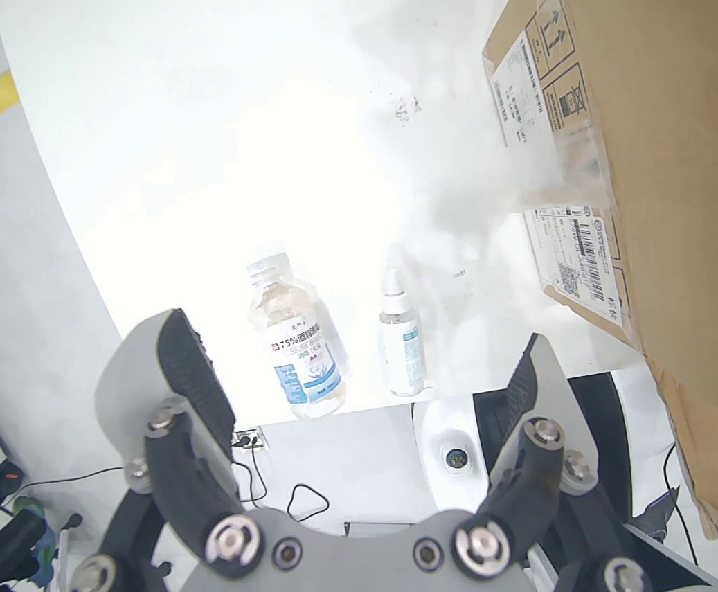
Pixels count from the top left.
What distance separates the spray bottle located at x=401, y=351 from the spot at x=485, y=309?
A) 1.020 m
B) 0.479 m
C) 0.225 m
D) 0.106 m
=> D) 0.106 m
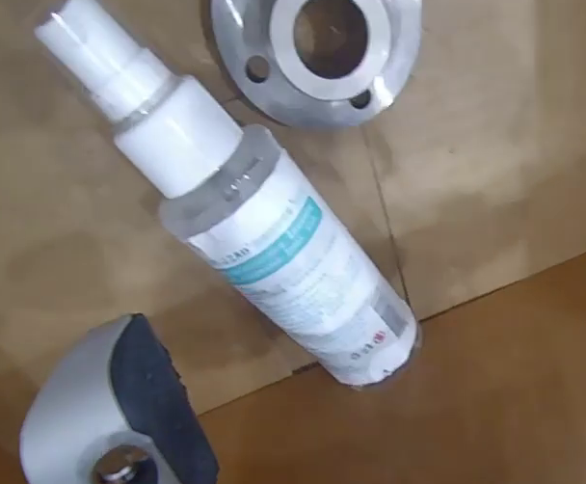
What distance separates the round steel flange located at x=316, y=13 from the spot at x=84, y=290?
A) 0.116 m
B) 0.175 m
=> A) 0.116 m
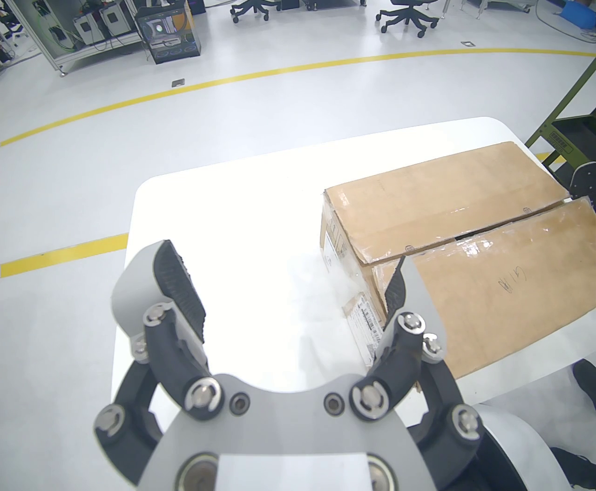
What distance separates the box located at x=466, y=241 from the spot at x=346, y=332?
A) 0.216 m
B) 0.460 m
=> A) 0.216 m
